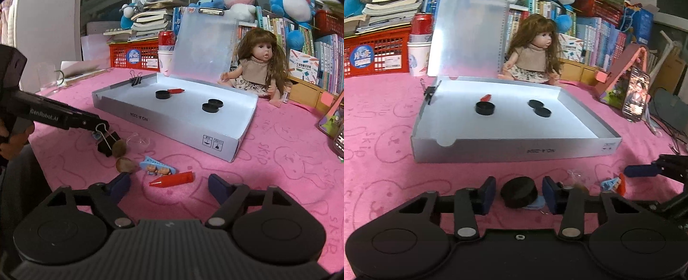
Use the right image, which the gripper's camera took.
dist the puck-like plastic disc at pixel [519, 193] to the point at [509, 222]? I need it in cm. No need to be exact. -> 3 cm.
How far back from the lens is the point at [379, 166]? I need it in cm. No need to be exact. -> 16 cm.
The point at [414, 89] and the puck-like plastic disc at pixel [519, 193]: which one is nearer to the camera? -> The puck-like plastic disc at pixel [519, 193].
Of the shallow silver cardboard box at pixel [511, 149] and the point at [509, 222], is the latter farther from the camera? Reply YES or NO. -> NO.
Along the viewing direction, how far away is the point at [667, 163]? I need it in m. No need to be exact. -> 0.19 m.
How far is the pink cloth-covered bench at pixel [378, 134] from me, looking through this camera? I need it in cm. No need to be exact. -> 19 cm.
